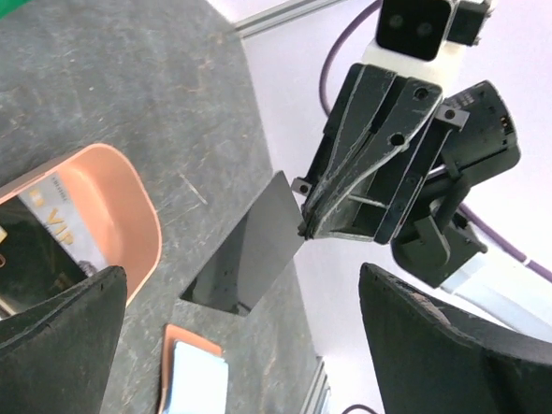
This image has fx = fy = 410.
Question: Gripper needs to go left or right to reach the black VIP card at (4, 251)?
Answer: The black VIP card at (4, 251)? left.

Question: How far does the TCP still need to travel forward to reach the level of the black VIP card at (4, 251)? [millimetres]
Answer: 50 mm more.

